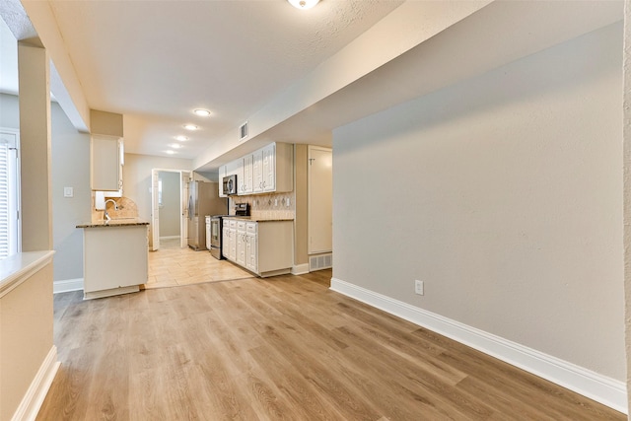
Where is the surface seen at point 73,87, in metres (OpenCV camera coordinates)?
(-2.36, -1.20, 2.65)

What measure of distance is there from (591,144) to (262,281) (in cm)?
373

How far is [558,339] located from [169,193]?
402 inches

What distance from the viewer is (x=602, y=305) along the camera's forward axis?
1.57 metres

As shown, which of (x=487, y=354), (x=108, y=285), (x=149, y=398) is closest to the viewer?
(x=149, y=398)

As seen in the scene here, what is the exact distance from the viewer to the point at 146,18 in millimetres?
1925

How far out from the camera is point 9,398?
122 cm

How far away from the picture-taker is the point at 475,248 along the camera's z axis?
215cm

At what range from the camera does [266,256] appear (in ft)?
13.9

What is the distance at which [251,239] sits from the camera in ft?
14.3

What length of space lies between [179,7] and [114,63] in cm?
120

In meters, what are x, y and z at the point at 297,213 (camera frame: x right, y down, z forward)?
(-0.30, 0.05, 4.43)

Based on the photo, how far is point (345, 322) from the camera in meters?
2.61

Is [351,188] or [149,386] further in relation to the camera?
[351,188]

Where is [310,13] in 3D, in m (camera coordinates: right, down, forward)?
(-0.04, -1.37, 1.88)

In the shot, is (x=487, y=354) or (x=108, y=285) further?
(x=108, y=285)

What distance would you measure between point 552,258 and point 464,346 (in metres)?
0.93

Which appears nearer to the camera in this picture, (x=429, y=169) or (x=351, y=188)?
(x=429, y=169)

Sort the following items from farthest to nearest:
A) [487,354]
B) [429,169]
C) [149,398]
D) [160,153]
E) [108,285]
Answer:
[160,153], [108,285], [429,169], [487,354], [149,398]

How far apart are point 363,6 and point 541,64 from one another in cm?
123

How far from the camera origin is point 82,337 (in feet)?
7.55

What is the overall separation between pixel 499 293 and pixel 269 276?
3131mm

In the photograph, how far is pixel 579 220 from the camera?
1654 millimetres
